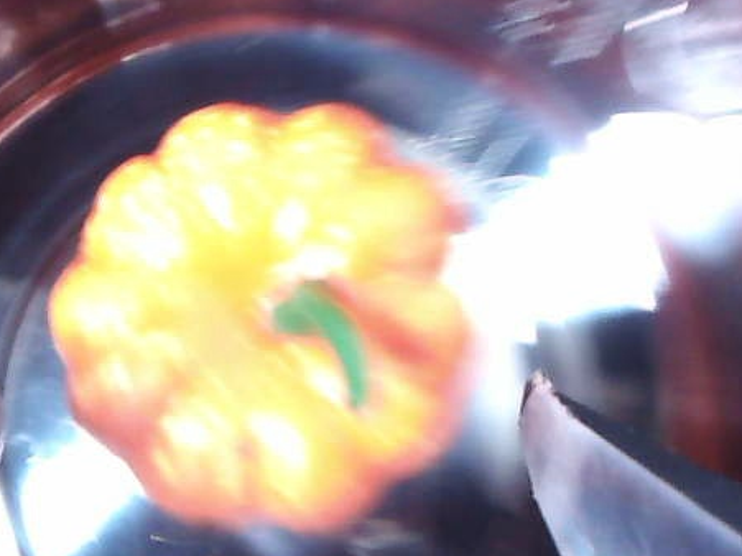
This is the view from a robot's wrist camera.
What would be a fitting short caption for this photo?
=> Blurry close-up of an orange pumpkin
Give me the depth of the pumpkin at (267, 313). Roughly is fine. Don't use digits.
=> thirteen centimetres
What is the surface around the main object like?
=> It is a dark, shiny, round surface with a reddish-brown rim and bright glare.
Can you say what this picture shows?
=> A blurry, brightly lit view shows a yellow-orange, ribbed pumpkin with a curved green stem, with the tip of a gripper finger at the lower right.
